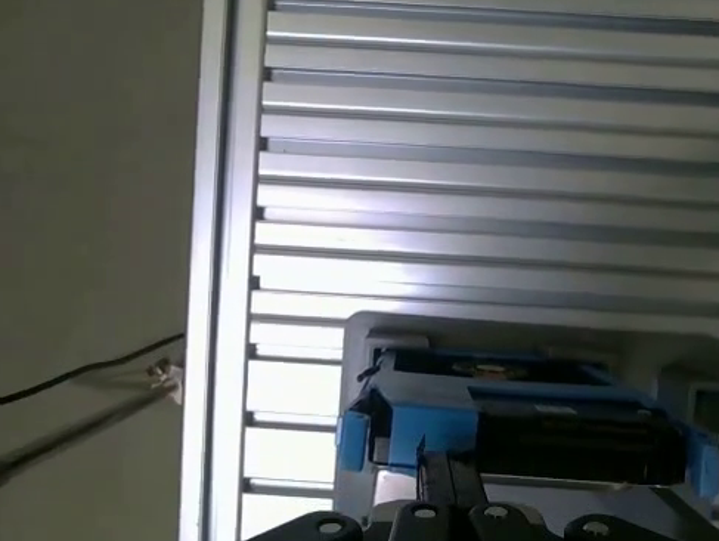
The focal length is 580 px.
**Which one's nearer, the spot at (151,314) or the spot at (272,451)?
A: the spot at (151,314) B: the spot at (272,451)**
B

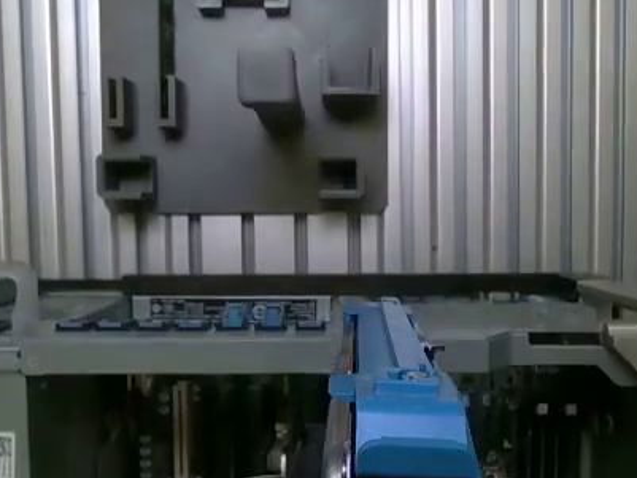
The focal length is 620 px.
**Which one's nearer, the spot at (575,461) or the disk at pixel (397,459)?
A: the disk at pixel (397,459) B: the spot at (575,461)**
A

